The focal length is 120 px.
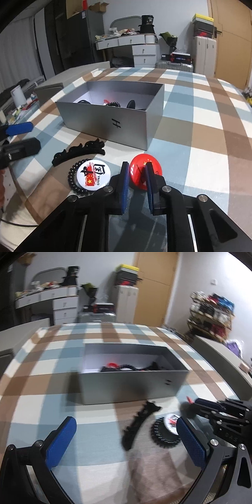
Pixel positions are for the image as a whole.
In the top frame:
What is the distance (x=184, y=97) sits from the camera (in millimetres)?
270

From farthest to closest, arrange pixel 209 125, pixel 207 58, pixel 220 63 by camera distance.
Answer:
pixel 220 63, pixel 207 58, pixel 209 125

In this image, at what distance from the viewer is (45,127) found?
0.839 feet

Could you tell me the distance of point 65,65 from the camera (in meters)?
2.071

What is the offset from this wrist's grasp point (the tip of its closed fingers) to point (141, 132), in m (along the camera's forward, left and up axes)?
(0.020, -0.005, 0.037)

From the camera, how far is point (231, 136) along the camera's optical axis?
152 millimetres

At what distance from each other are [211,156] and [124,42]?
5.922ft

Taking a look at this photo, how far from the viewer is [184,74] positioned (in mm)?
444

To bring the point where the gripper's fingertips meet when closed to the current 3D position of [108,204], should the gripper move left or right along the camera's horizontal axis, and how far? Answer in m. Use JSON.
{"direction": "left", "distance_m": 0.026}

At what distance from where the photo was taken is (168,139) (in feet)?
0.565

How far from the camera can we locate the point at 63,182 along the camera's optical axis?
137mm

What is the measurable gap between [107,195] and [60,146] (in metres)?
0.166

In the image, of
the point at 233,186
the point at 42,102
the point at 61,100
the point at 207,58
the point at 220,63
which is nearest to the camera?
the point at 233,186

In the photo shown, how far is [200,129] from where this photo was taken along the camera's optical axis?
17.8 centimetres

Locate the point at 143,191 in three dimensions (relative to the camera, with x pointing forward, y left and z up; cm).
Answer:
(11.8, -1.8, -7.3)

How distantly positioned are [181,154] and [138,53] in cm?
172.2

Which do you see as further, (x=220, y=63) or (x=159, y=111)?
(x=220, y=63)

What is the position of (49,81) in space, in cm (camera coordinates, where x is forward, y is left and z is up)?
(57.4, 46.6, 27.0)

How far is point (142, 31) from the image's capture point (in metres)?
1.312

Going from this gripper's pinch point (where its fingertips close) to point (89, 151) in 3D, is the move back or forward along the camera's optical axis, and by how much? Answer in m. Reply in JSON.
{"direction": "forward", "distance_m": 0.043}

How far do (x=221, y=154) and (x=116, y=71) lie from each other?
0.579 m

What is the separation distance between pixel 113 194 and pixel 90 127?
0.441ft

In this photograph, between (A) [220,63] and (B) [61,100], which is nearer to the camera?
(B) [61,100]

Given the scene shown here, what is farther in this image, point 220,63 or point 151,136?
point 220,63

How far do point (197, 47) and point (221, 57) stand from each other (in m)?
0.745

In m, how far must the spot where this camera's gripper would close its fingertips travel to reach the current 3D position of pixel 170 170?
0.043

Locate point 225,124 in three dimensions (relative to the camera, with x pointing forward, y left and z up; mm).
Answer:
(176, -195, 6)
